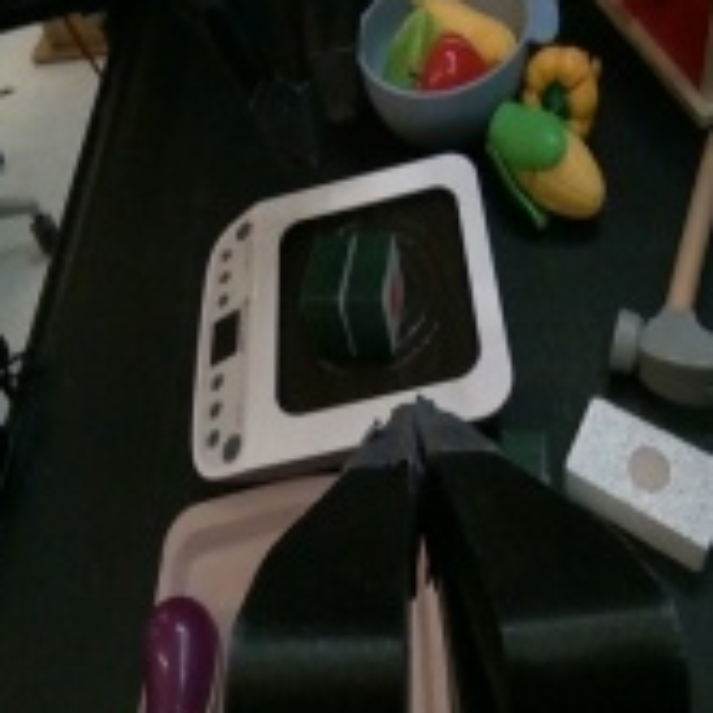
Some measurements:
Depth of pixel 624,19 from the viewer, in millimeters? Roughly is fine.
495 millimetres

Depth ordering question: pixel 45,57 in front of pixel 435,702 relative to the camera? (yes/no)
No

Let me check the distance from pixel 569,302 to pixel 45,57. Answer in millimeters. Roughly is fine.
2461 millimetres

Report the depth value at pixel 569,302. Answer in millimeters. Roughly is fine.
403 millimetres

Could you work out the distance between pixel 624,19 and pixel 70,534, in millimeters? Roughly is fine.
466 millimetres

If I'm looking through this camera, how far away is pixel 75,388, in millimeters? Roughly is fine.
458 millimetres

What's the camera's distance to pixel 70,534, in millimeters? Roughly is fine.
401 millimetres

how far between pixel 70,624 and pixel 75,388
Answer in millimeters. Roughly is fine.
130 millimetres

